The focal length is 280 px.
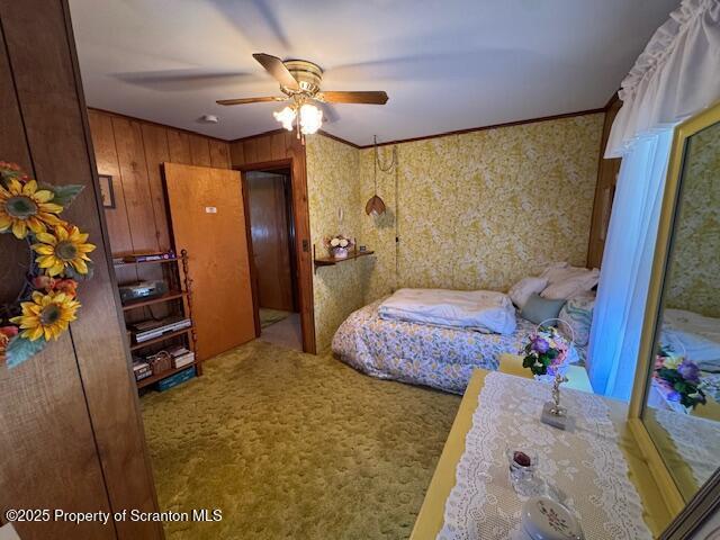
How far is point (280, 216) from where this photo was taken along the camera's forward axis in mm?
4266

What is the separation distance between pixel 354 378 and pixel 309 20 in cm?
253

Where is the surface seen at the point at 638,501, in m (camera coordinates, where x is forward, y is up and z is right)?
(0.74, -0.62, 0.75)

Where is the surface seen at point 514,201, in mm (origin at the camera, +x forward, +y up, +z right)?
(2928, 719, 1634)

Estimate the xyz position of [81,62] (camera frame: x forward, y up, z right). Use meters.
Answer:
(1.50, 1.13, -1.51)

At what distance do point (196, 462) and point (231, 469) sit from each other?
0.25 meters

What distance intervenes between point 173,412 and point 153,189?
1.94 m

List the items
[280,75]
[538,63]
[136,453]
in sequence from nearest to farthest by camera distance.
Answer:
1. [136,453]
2. [280,75]
3. [538,63]

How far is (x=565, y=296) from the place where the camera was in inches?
88.4

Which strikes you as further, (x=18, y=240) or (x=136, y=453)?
(x=136, y=453)

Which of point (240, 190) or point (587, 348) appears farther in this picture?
point (240, 190)

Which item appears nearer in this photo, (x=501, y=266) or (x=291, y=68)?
(x=291, y=68)

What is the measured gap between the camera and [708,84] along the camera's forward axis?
2.93ft

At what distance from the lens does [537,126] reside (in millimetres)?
2713

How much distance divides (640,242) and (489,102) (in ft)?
5.25

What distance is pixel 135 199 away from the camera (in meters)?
2.44

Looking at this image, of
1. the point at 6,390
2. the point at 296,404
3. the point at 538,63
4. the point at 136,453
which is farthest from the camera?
the point at 296,404

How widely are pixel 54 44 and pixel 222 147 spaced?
98.2 inches

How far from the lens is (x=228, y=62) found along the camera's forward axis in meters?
1.58

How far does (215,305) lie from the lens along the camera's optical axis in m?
3.02

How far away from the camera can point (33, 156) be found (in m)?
0.73

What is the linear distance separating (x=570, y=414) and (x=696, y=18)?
4.78 ft

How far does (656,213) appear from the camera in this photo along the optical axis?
1.17 m
